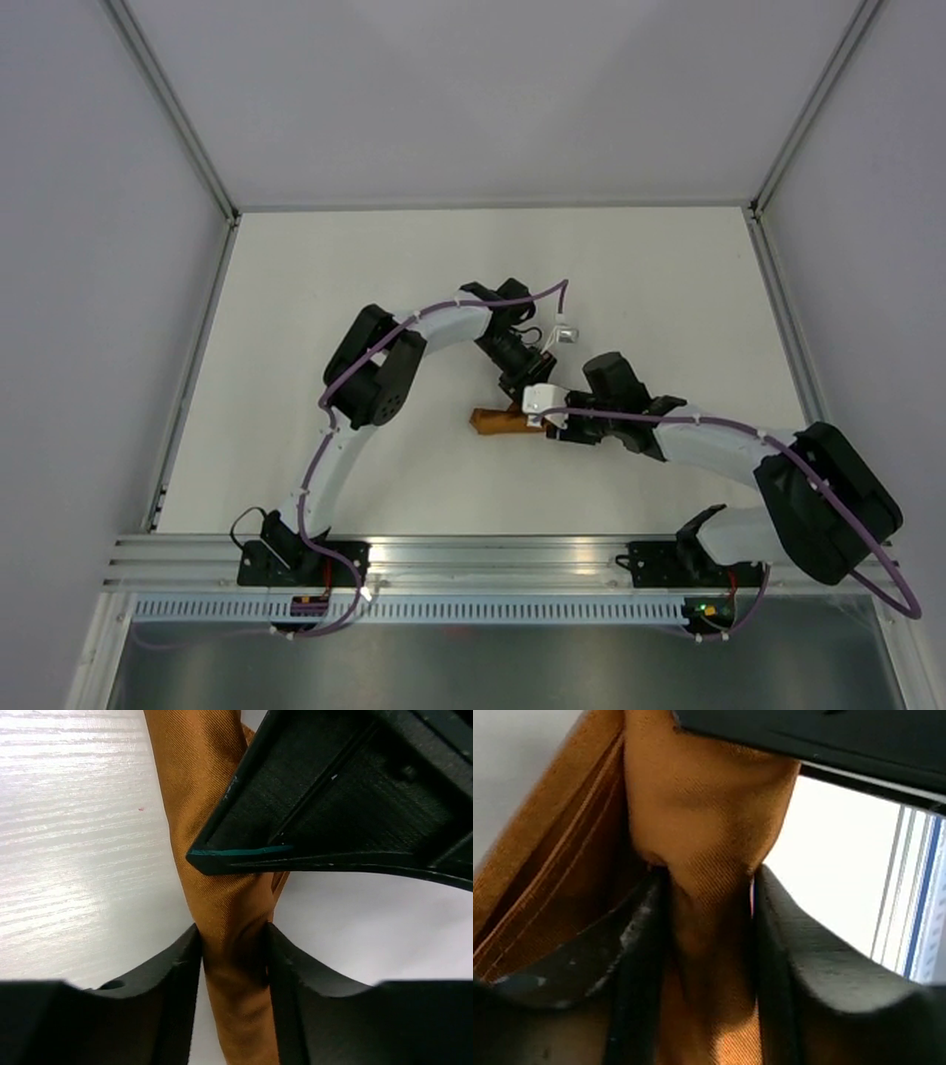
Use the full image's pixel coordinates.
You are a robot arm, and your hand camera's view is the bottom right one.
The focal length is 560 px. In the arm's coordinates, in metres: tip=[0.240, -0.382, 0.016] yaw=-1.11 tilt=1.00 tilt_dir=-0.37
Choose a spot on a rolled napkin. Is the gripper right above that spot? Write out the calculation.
Rolled napkin: pixel (702, 791)
Spot straight below the gripper: (671, 866)
Offset right in the image ≈ -0.013 m (measured parallel to the ground, though from here the point appears right of the landing spot)
Offset up in the image ≈ 0.028 m
Image right, in the arm's axes = (cos(yaw), sin(yaw)) = (cos(-1.11), sin(-1.11)) = (0.445, -0.896)
Image up, in the arm's axes = (-sin(yaw), cos(yaw)) = (0.896, 0.445)
Move = offset right * image right + offset up * image up = -0.013 * (0.445, -0.896) + 0.028 * (0.896, 0.445) = (0.019, 0.024) m
Target = tip + move = (0.240, -0.382) + (0.019, 0.024) = (0.259, -0.358) m
Length of the move = sqrt(0.019^2 + 0.024^2) = 0.031 m
Lined up (within 0.02 m)? 0.031 >= 0.02, so no
